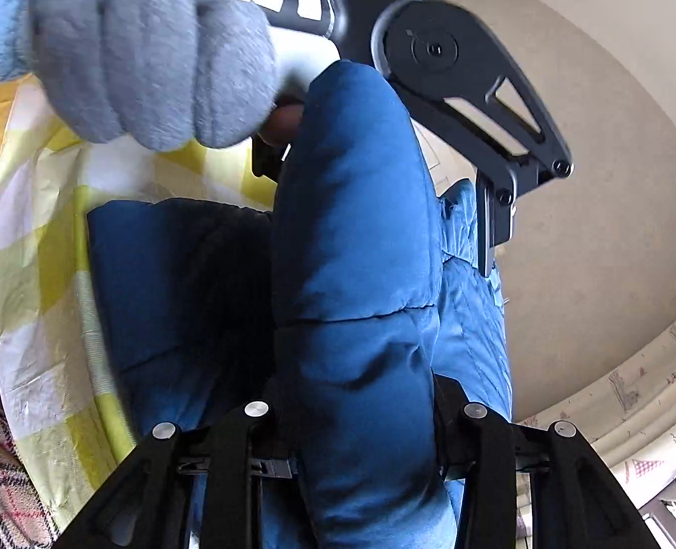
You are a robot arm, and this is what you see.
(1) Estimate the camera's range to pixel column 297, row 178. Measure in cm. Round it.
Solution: Somewhere near 8 cm.
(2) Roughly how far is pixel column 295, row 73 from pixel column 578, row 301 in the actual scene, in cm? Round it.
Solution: approx 144 cm
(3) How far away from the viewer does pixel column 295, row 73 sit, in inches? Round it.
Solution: Depth: 3 in.
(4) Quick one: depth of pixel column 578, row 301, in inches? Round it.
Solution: It's roughly 41 in from the lens.
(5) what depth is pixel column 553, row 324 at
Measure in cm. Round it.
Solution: That's 108 cm.
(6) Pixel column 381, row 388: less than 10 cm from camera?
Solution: Yes.
